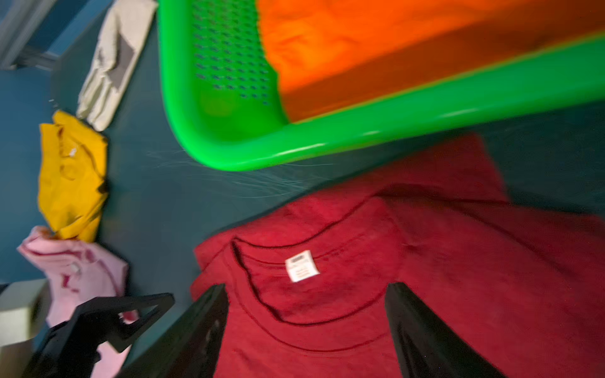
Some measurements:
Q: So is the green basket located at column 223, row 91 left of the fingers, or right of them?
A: Left.
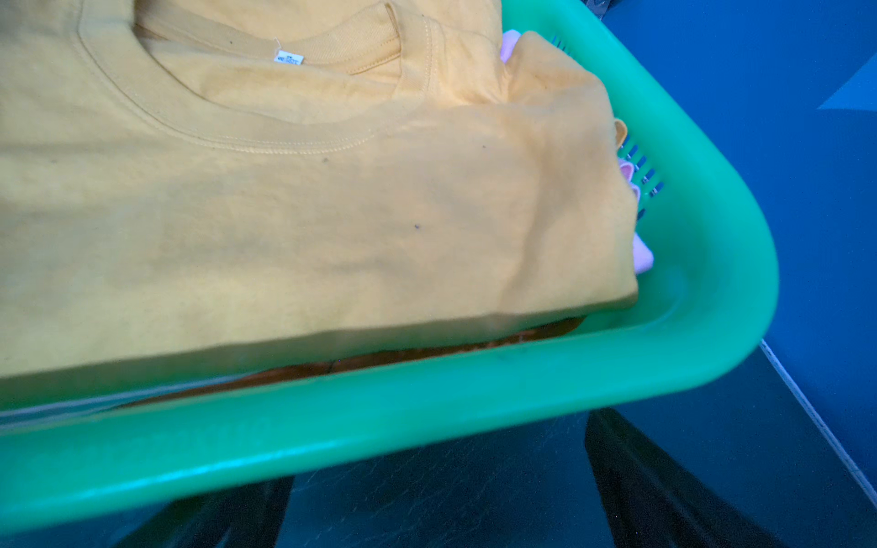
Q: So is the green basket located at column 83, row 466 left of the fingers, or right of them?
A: Left.
